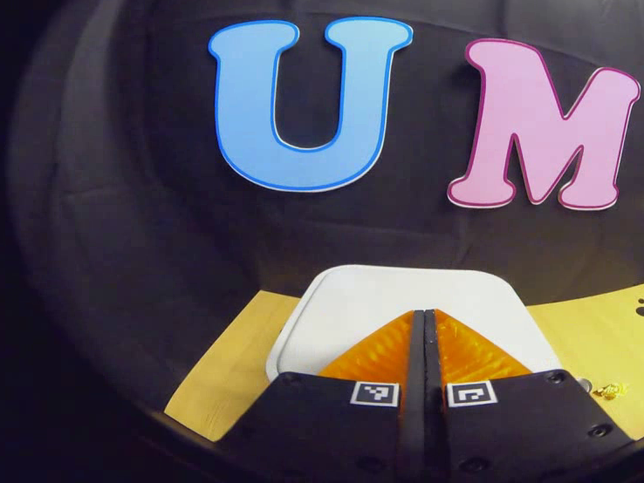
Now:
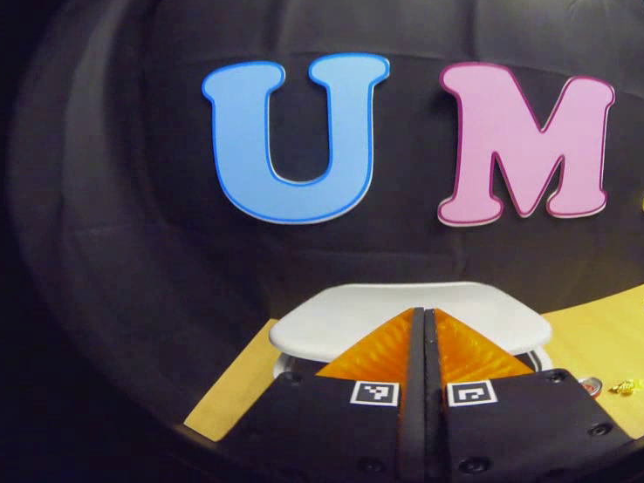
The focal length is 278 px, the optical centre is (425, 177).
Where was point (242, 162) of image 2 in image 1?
[244, 123]
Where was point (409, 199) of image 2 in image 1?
[419, 175]
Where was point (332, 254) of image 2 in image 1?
[331, 227]
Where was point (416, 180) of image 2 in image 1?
[428, 156]
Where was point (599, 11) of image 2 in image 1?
[632, 7]
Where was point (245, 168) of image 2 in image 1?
[247, 130]
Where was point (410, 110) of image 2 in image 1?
[430, 83]
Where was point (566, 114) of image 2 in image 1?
[591, 104]
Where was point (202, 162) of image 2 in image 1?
[203, 124]
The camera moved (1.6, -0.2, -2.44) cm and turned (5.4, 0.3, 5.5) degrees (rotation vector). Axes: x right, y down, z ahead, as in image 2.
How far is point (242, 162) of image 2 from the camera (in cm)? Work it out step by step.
Match in image 1: (244, 123)
Lens distortion: too large to triangulate
Depth ≈ 40.2 cm
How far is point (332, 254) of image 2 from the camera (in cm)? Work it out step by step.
Match in image 1: (331, 227)
Lens distortion: too large to triangulate
Depth ≈ 49.5 cm
